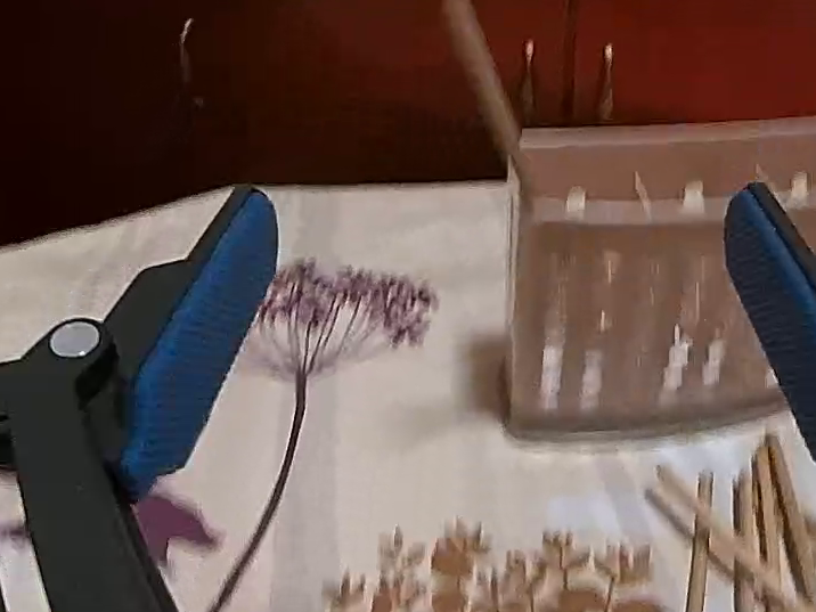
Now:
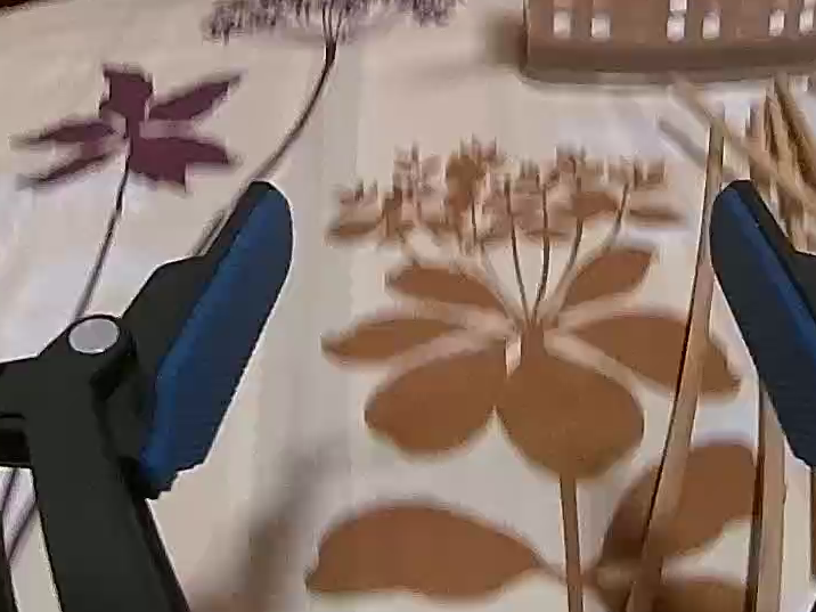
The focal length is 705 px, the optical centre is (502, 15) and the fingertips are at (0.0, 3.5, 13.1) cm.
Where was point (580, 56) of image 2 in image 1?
[567, 421]
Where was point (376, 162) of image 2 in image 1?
[360, 550]
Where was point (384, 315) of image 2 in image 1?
out of view
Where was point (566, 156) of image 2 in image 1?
[552, 544]
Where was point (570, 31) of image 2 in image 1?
[558, 397]
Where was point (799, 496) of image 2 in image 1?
out of view
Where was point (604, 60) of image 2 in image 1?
[591, 422]
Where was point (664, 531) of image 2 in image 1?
out of view
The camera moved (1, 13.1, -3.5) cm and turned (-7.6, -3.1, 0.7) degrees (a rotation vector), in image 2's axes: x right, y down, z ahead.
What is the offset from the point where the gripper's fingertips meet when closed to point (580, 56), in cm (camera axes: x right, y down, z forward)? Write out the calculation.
In image 1: (567, 421)
Lens distortion: too large to triangulate
Depth by eye ≈ 35.2 cm
Right of the camera = (x - centre x) × depth / focal length = (580 - 502) × 35.2 / 705 = 3.9 cm
Down from the camera = (y - centre y) × depth / focal length = (56 - 15) × 35.2 / 705 = 2.0 cm
From the fingertips = (right, down, depth) - fingertips = (3.9, 2.0, 35.2) - (0.0, 3.5, 13.1) = (3.9, -1.5, 22.1) cm
Would the fingertips close on that exact spot? no
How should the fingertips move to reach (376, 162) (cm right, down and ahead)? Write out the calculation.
In image 1: (360, 550)
Lens distortion: too large to triangulate
Depth by eye ≈ 29.7 cm
Right of the camera ≈ -5.5 cm
Down from the camera ≈ 6.4 cm
From the fingertips = (right, down, depth) - fingertips = (-5.5, 6.4, 29.7) - (0.0, 3.5, 13.1) = (-5.5, 2.9, 16.6) cm
Would the fingertips close on that exact spot? no
